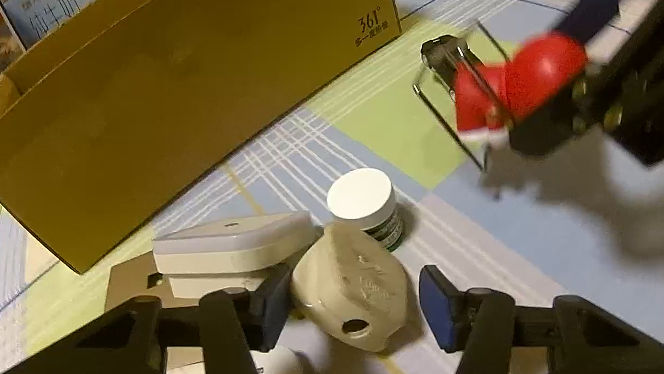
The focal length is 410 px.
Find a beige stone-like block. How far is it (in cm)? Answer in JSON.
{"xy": [351, 292], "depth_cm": 14.0}
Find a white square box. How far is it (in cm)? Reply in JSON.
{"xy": [233, 245], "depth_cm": 14.8}
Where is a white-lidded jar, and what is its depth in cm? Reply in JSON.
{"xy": [365, 204], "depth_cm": 18.1}
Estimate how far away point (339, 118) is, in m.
0.286
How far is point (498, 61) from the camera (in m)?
0.281
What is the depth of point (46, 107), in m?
0.188
